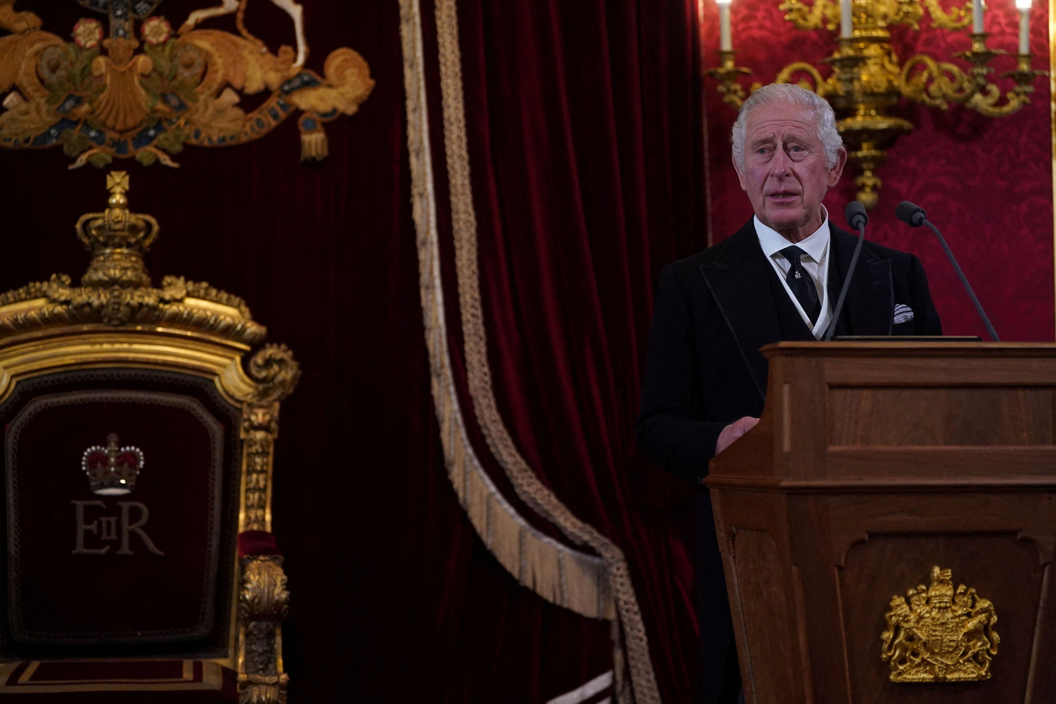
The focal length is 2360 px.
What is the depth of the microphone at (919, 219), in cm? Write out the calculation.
Edge pixels: (896, 206), (1000, 339)
True size parallel to the image plane ~ 23.5 cm
Size in the image = sqrt((1000 - 896)**2 + (339 - 206)**2) = 169 px
Distance from the camera = focal length * true size / size in the image = 2360 * 23.5 / 169 = 328.2 cm
